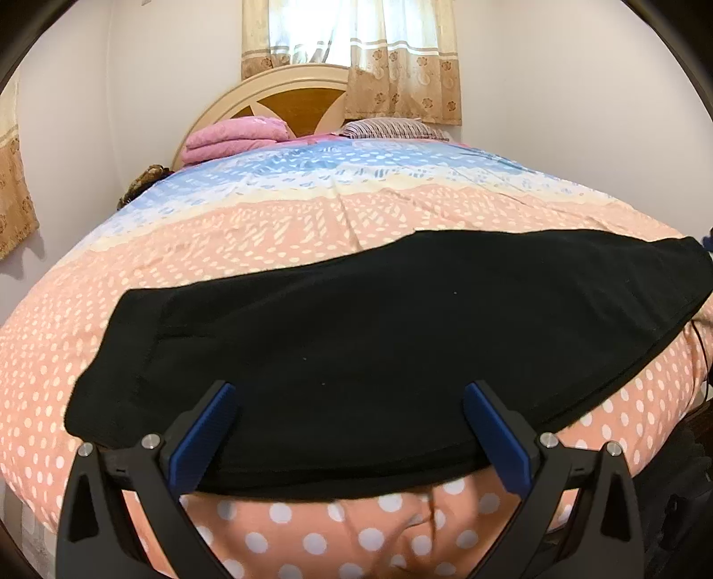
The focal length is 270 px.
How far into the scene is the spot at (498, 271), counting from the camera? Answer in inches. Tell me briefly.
In camera coordinates, the spot at (498, 271) has a depth of 6.8 inches.

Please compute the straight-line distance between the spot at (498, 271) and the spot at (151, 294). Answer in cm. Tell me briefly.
The spot at (151, 294) lies at a distance from the spot at (498, 271) of about 25.3 centimetres.

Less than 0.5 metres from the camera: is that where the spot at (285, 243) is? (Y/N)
Y

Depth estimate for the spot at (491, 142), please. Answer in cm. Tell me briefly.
The camera sees the spot at (491, 142) at a depth of 170.5 centimetres.

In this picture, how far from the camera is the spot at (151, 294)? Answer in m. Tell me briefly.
The distance from the camera to the spot at (151, 294) is 0.165 metres.

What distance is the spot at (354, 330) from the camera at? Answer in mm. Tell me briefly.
The camera is separated from the spot at (354, 330) by 142 millimetres.

